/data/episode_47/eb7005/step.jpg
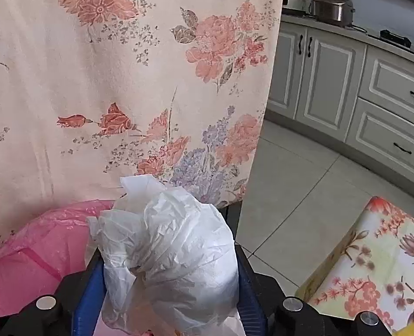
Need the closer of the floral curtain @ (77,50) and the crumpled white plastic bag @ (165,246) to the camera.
the crumpled white plastic bag
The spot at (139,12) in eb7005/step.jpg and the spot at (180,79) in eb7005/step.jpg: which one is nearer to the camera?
the spot at (139,12) in eb7005/step.jpg
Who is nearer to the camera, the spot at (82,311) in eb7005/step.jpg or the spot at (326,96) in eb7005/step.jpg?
the spot at (82,311) in eb7005/step.jpg
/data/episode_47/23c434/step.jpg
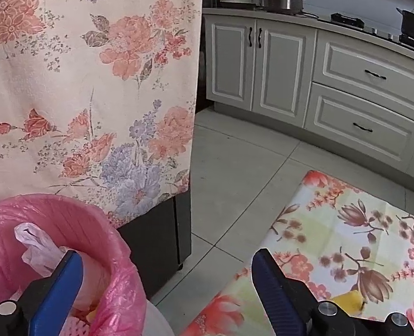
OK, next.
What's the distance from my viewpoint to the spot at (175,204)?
around 725 millimetres
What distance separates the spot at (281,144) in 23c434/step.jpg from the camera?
around 1679 millimetres
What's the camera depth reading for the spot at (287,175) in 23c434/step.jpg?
around 1427 millimetres
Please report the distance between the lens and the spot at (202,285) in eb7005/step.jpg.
around 92 millimetres
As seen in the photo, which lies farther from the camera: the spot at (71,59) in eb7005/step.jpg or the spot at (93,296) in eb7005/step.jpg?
the spot at (71,59) in eb7005/step.jpg
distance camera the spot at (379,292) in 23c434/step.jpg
around 248 millimetres
